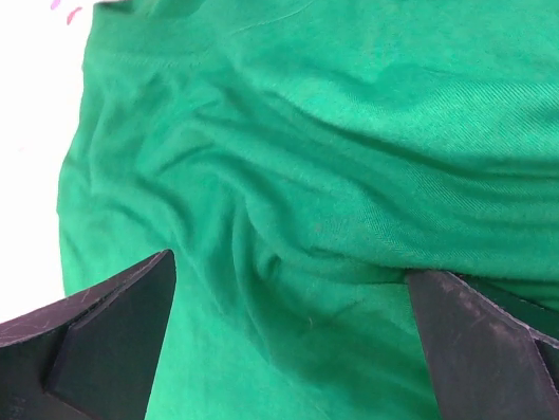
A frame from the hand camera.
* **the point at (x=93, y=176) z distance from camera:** 22.9 cm.
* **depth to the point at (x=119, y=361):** 10.3 cm.
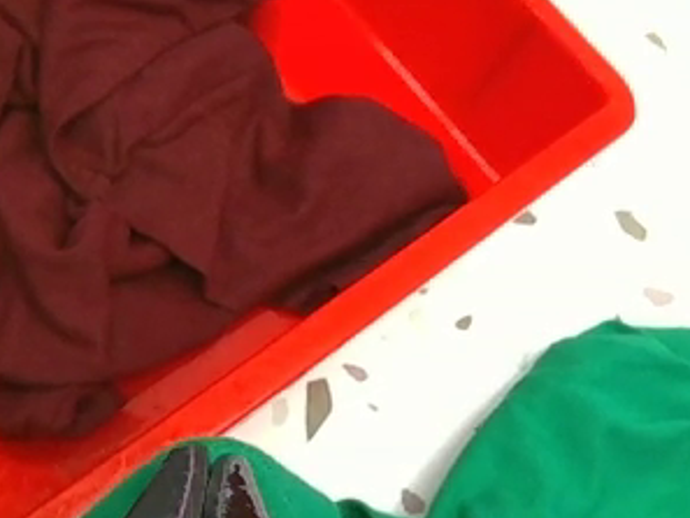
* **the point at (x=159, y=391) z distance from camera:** 32.7 cm.
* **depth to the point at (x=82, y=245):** 30.4 cm.
